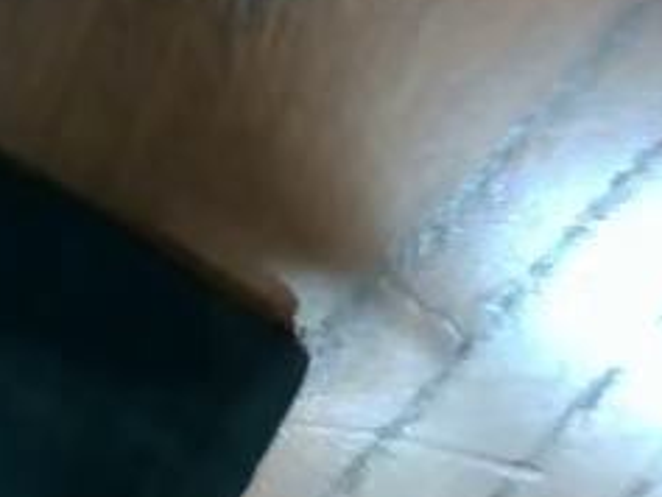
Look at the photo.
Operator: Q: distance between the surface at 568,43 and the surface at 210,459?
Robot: About 3 inches
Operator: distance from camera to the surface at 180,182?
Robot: About 4 inches
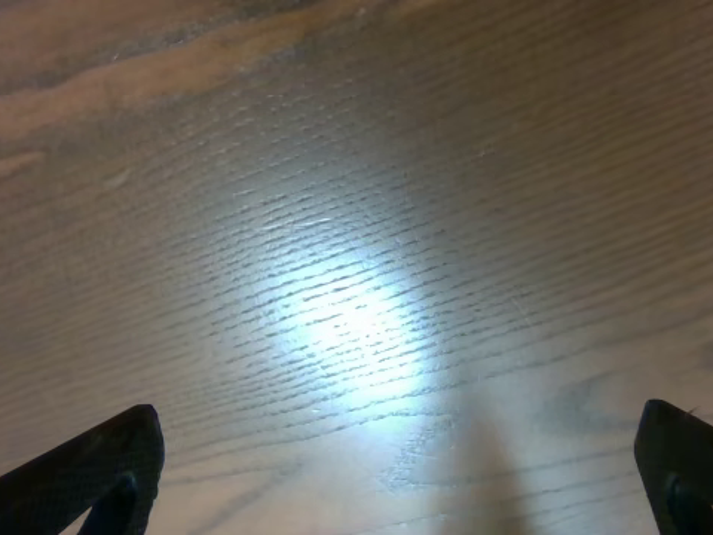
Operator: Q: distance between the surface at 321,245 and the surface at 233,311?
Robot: About 2 inches
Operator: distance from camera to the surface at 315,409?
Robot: About 9 inches
